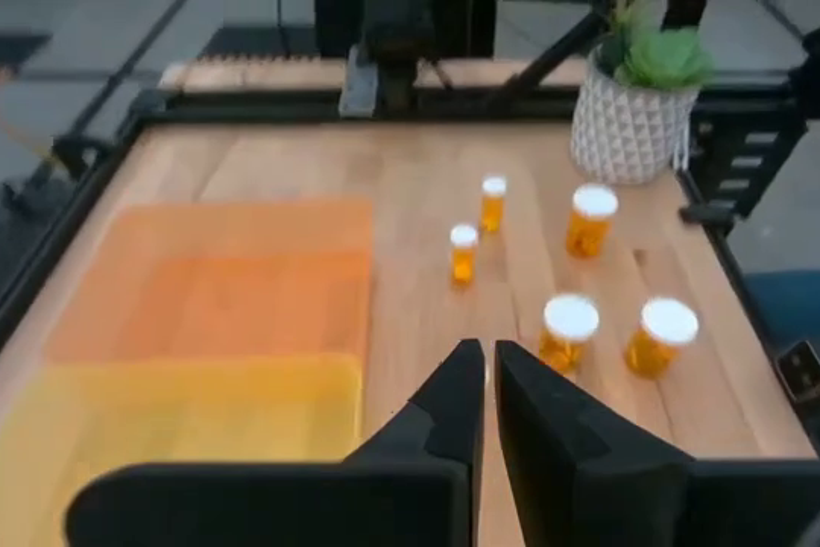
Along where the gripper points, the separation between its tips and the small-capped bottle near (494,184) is 42.6 cm.
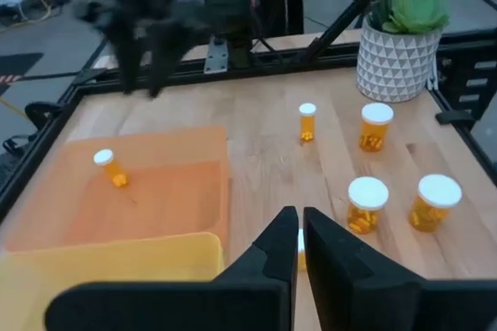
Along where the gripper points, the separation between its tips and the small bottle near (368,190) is 22.0 cm.
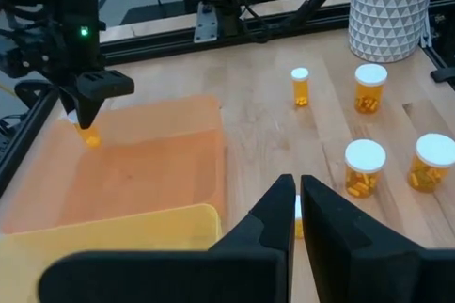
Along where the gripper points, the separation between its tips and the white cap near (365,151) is 22.3 cm.
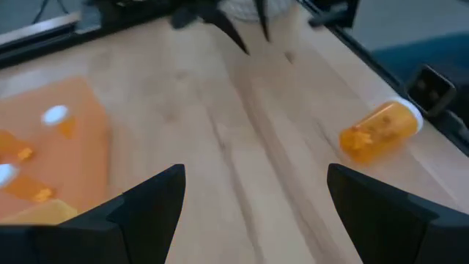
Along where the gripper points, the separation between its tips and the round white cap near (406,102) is 13.5 cm.
